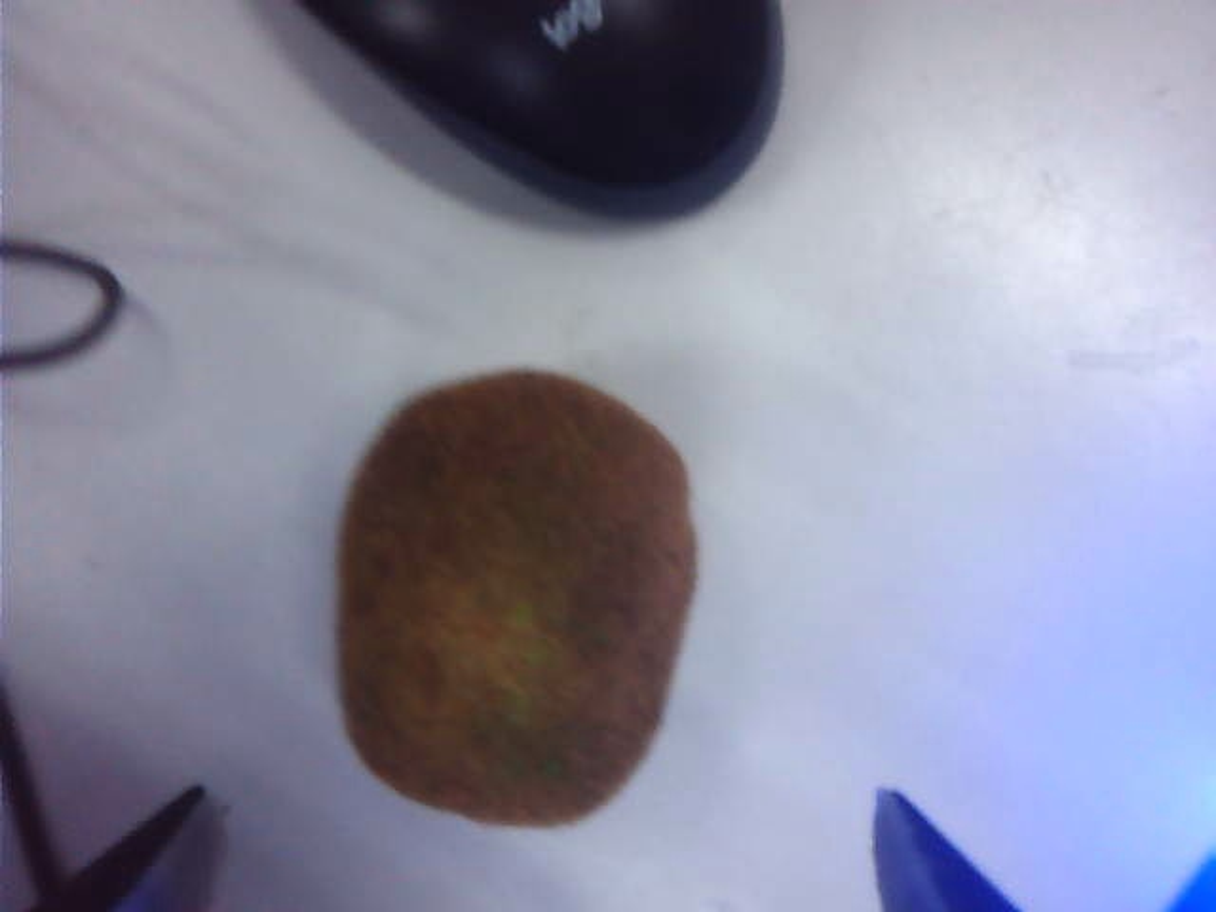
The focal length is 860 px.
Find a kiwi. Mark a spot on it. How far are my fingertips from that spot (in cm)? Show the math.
Where the fingertips would meet: pixel (539, 804), depth ≈ 9.5 cm
Kiwi: pixel (515, 595), depth ≈ 11.5 cm
Ahead = object depth - fingertip depth = 11.5 - 9.5 = 2.0 cm
Right of the fingertips ≈ -0.5 cm
Down from the fingertips ≈ -2.0 cm
Distance = √(ahead² + right² + down²) = √(2.0² + (-0.5)² + (-2.0)²) = 2.9 cm
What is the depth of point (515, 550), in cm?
11.6
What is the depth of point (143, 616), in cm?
17.7
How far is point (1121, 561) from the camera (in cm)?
15.7
